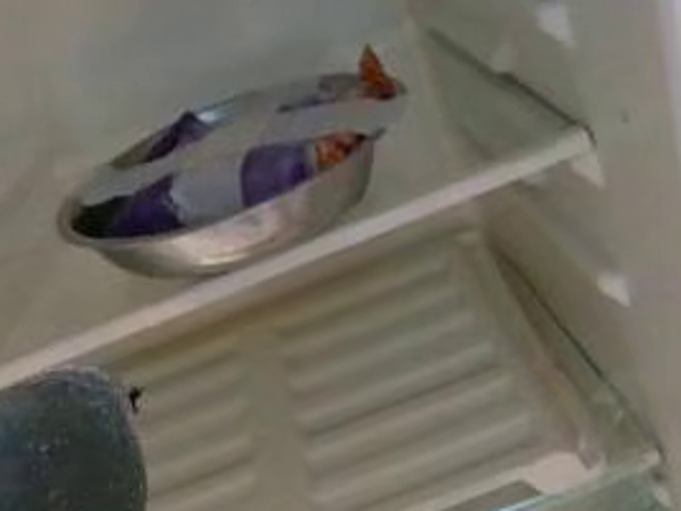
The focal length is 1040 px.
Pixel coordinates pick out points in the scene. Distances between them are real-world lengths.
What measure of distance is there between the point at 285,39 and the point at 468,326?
0.696 ft

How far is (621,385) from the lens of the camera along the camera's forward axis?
0.538m

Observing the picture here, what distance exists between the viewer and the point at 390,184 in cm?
44.8

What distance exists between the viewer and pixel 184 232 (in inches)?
16.95

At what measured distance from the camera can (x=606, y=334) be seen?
21.01 inches

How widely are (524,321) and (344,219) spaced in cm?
21.4

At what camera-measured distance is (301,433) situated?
1.931 ft

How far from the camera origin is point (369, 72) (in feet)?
1.611

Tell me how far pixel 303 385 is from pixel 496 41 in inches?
9.37

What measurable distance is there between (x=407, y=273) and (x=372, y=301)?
3.4 centimetres

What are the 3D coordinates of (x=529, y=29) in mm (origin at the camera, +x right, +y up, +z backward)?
(86, 101, -473)

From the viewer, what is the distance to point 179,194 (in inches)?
17.98

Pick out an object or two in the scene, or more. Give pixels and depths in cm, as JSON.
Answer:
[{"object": "white shelf", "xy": [163, 303], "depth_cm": 43.8}, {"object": "metal bowl", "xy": [232, 197], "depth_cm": 43.4}]

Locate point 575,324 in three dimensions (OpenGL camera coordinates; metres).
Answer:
(0.133, -0.040, -0.576)

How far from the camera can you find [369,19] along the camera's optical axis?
2.177 feet
